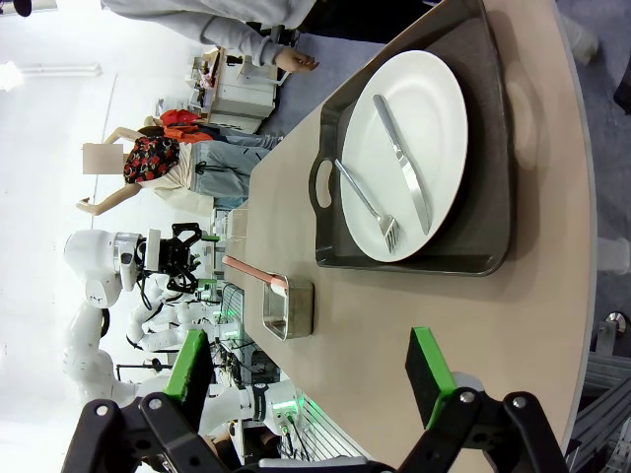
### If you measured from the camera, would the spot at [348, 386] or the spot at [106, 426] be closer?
the spot at [106, 426]

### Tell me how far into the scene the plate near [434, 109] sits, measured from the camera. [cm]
36.3cm

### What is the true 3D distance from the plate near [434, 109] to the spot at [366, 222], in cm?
17.6cm

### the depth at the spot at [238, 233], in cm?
232.5cm

